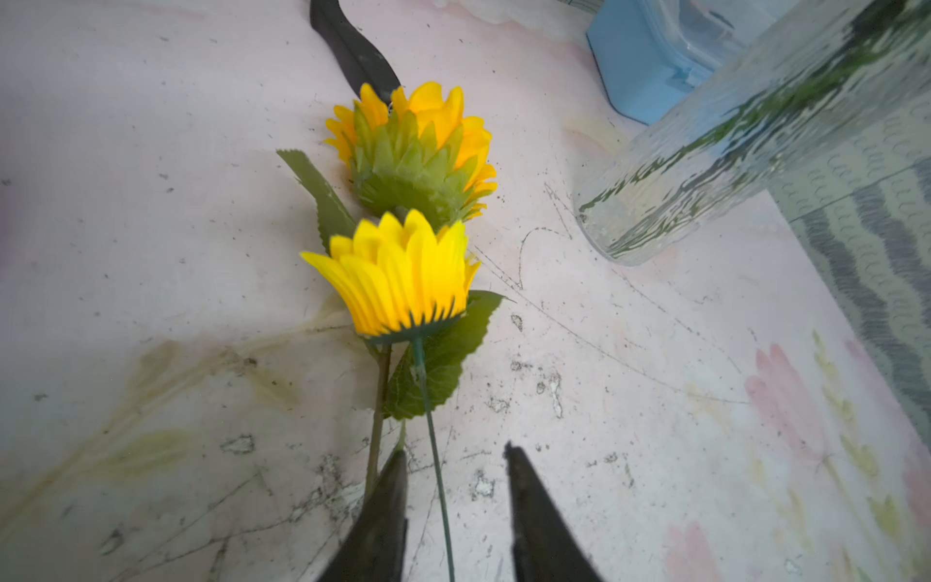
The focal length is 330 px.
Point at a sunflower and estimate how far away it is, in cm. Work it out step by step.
Location: (399, 271)
Opposite edges: (346, 304), (467, 238)
Apparent size = sqrt((467 - 346)^2 + (304 - 238)^2) = 138 px
True size: about 4.7 cm
Distance = focal length * true size / apparent size = 330 * 4.7 / 138 = 11.2 cm
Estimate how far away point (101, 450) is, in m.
0.115
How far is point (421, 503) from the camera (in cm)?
15.0
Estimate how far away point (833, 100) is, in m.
0.162
